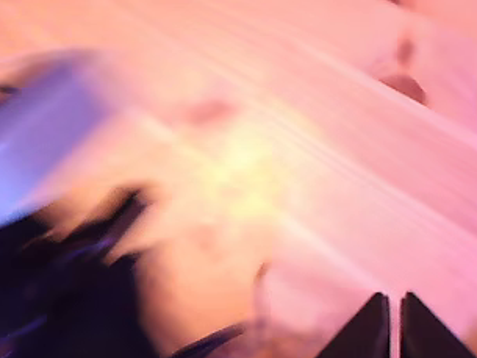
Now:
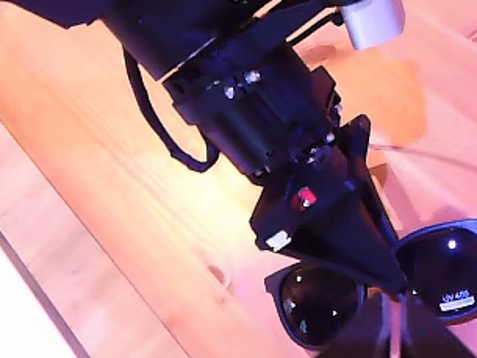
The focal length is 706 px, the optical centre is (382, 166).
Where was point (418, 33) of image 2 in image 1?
[311, 75]
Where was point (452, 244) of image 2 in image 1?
hidden
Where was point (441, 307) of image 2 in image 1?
out of view
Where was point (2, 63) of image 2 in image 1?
out of view
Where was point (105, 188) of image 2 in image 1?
out of view
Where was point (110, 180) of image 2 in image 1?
out of view
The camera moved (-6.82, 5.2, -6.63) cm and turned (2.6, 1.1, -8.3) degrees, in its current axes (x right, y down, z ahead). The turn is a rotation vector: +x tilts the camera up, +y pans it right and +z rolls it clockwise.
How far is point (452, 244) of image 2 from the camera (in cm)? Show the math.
Match in image 1: hidden, so can't triangulate
Estimated depth ≈ 37.8 cm
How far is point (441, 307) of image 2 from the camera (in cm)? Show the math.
Match in image 1: out of view, so can't triangulate
Estimated depth ≈ 37.9 cm
